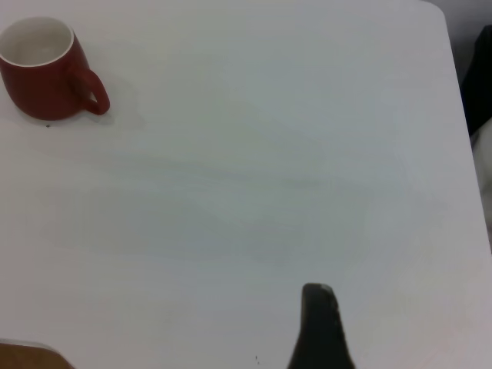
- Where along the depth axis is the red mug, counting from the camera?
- Close to 488 mm.
